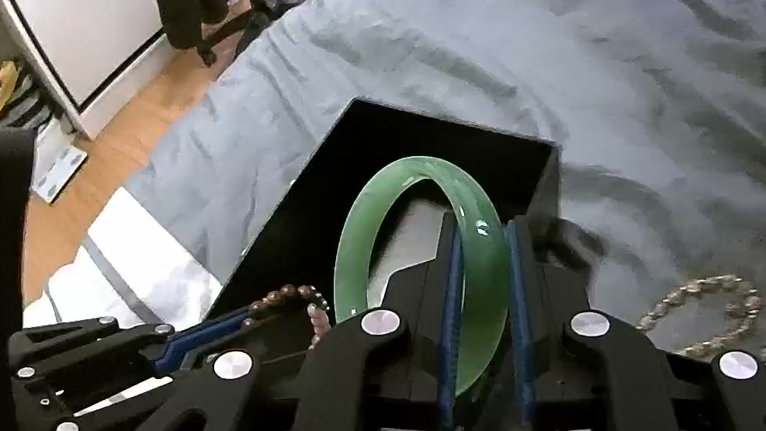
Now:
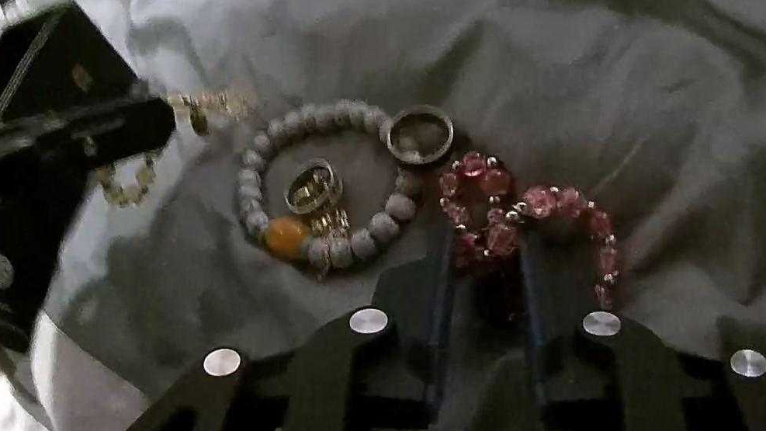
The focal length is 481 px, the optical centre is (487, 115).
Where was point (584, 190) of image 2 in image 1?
out of view
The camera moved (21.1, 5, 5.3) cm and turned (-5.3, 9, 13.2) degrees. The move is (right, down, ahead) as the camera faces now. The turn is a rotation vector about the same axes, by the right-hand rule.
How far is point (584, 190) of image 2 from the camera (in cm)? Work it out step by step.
Match in image 1: out of view, so can't triangulate
Depth by eye ≈ 12.4 cm
